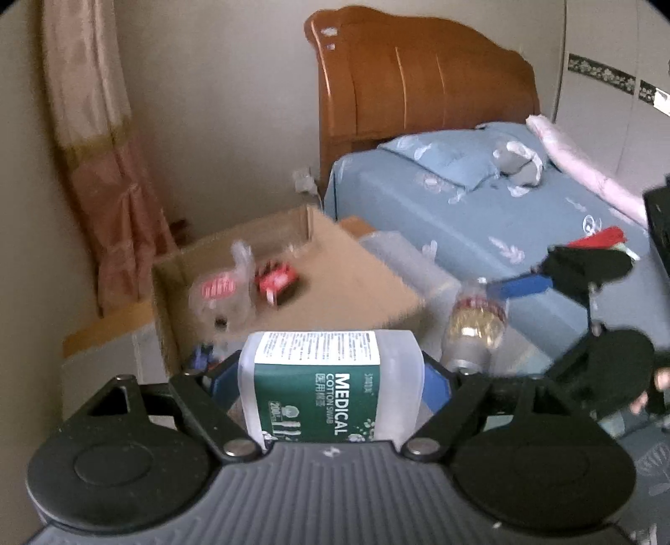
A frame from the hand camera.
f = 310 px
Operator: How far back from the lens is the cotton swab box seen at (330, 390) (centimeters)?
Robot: Around 11.6 cm
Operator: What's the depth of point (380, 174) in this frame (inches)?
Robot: Around 39.5 in
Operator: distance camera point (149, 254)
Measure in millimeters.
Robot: Around 788 mm
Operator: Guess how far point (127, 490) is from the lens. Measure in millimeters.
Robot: Around 40 mm
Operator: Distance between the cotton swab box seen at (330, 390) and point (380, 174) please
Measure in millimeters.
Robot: Around 988 mm
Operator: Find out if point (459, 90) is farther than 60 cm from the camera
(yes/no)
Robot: Yes
